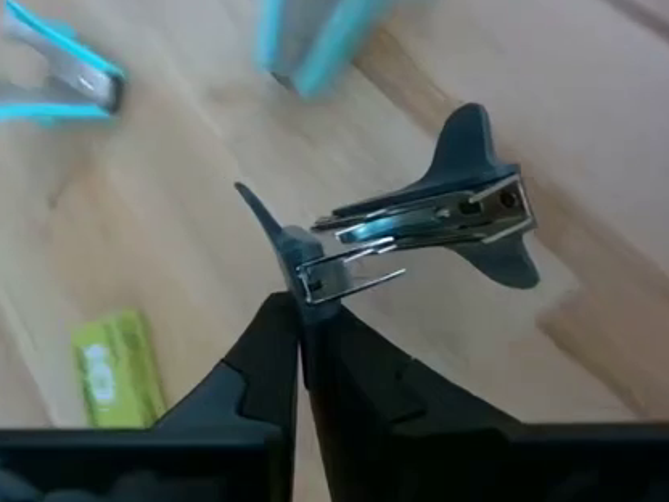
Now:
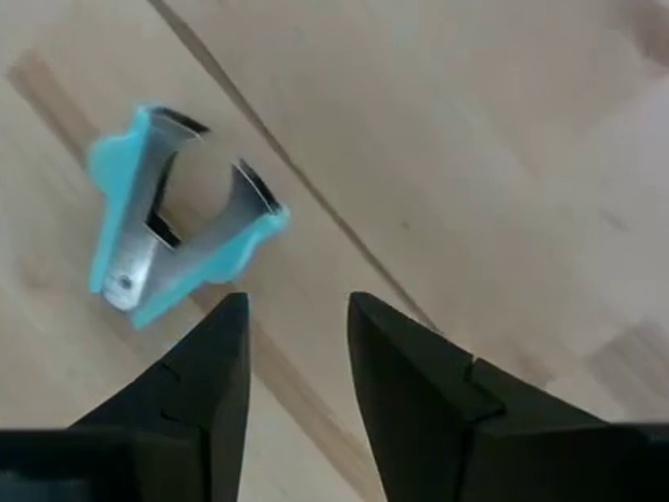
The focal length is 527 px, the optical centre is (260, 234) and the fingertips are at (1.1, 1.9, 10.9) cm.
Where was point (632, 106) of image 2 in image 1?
out of view
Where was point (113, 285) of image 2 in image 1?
[277, 55]
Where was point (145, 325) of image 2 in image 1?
[310, 89]
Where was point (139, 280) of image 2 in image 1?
[297, 38]
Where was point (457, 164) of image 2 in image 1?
out of view
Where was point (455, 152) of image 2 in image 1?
out of view
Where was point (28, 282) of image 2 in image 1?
[214, 100]
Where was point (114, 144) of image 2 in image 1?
out of view
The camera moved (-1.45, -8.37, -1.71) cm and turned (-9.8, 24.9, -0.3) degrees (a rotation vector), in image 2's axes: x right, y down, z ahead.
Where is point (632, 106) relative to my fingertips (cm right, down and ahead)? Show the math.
In image 1: out of view, so can't triangulate
Estimated depth ≈ 11.7 cm
Right of the camera ≈ 8.4 cm
Down from the camera ≈ -2.9 cm
Offset = (right, down, depth) - fingertips = (8.4, -2.9, 11.7) - (1.1, 1.9, 10.9) = (7.3, -4.8, 0.8) cm
Between the fingers? no
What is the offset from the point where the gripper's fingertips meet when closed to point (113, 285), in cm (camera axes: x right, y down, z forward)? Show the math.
In image 1: (277, 55)
Lens distortion: small
Corrected for the turn = (277, 55) rotated by (9.8, -24.9, 0.3) degrees = (28, -77)
Shift in y = -77 - 285 = -362 px
Pixels from centre = -77 - 234 = -311 px
Depth = (focal length · move down - pixels from centre · move ahead) / shift = (527 · (-8.37) - (-311) · (-1.71)) / (-362) = (-4410.99 - 531.81) / (-362) = -4942.8 / (-362) = 13.7 cm
Right of the camera = (x - centre x) · depth / focal length = (113 - 260) · 13.7 / 527 = -3.8 cm
Down from the camera = (y - centre y) · depth / focal length = (285 - 234) · 13.7 / 527 = 1.3 cm
Offset = (right, down, depth) - fingertips = (-3.8, 1.3, 13.7) - (1.1, 1.9, 10.9) = (-4.9, -0.6, 2.8) cm
Between the fingers? no
